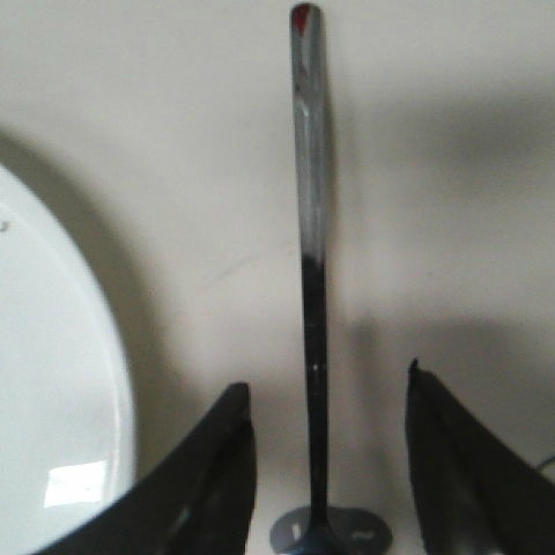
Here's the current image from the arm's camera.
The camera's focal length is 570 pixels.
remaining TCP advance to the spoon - 70 mm
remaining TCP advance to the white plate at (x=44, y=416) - 36 mm
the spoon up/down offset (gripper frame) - up: 64 mm
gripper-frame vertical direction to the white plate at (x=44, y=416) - down
